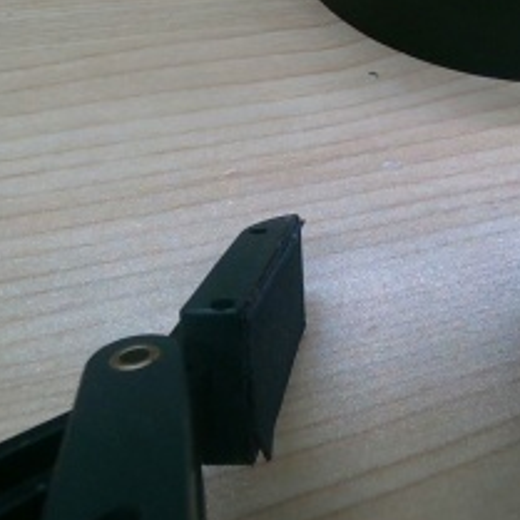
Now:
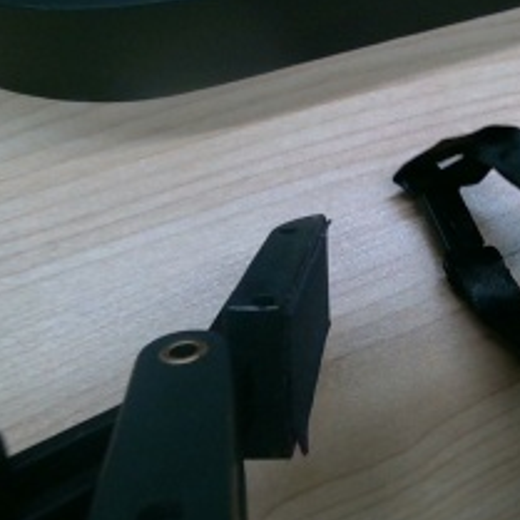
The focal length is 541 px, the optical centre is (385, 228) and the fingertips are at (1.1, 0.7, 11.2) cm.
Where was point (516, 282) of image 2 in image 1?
out of view
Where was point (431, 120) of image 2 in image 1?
out of view
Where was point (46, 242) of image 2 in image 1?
[486, 201]
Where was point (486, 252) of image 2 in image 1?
out of view
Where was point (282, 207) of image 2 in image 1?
out of view
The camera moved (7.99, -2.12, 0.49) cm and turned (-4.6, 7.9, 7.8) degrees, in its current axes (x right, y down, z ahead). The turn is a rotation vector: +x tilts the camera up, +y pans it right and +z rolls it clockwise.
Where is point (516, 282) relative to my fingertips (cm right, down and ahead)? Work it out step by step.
Same point in image 1: out of view, so can't triangulate
Depth by eye ≈ 11.7 cm
Right of the camera = (x − centre x) × depth ÷ focal length = (516 − 385) × 11.7 ÷ 541 = 2.8 cm
Down from the camera = (y − centre y) × depth ÷ focal length = (282 − 228) × 11.7 ÷ 541 = 1.2 cm
From the fingertips = (right, down, depth) − fingertips = (2.8, 1.2, 11.7) − (1.1, 0.7, 11.2) = (1.7, 0.5, 0.5) cm
Between the fingers? yes
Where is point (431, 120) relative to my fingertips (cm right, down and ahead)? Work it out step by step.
Same point in image 1: out of view, so can't triangulate
Depth by eye ≈ 14.5 cm
Right of the camera = (x − centre x) × depth ÷ focal length = (431 − 385) × 14.5 ÷ 541 = 1.2 cm
Down from the camera = (y − centre y) × depth ÷ focal length = (120 − 228) × 14.5 ÷ 541 = -2.9 cm
From the fingertips = (right, down, depth) − fingertips = (1.2, -2.9, 14.5) − (1.1, 0.7, 11.2) = (0.1, -3.6, 3.3) cm
Between the fingers? no
